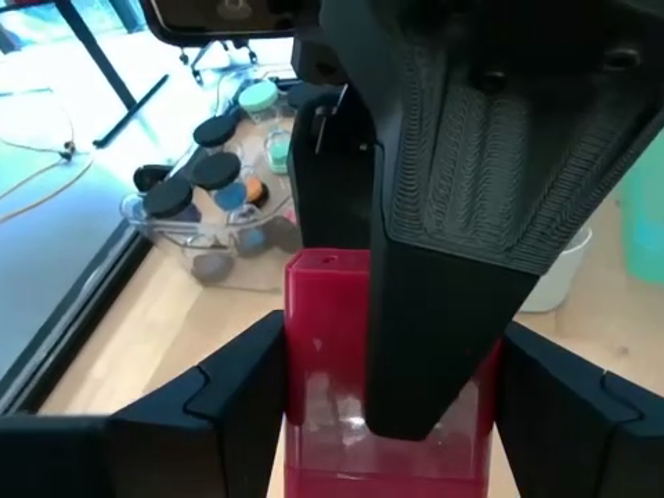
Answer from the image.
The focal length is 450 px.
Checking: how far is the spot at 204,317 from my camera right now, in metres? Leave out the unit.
0.44
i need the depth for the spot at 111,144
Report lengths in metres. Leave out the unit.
2.66
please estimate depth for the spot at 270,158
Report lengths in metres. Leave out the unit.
0.54
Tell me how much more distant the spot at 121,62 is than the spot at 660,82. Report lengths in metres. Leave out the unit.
3.35
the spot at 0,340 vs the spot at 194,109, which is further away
spot at 194,109
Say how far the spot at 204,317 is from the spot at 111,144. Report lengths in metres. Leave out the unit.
2.61
